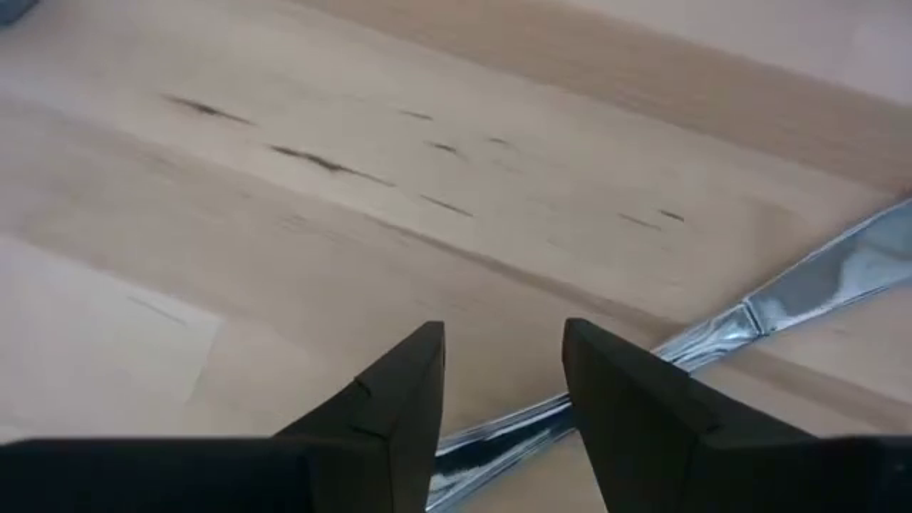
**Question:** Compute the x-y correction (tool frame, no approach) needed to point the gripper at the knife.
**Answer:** 10.7 cm to the right, then 0.7 cm up

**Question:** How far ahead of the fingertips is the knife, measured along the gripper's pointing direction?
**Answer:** roughly 2.9 cm

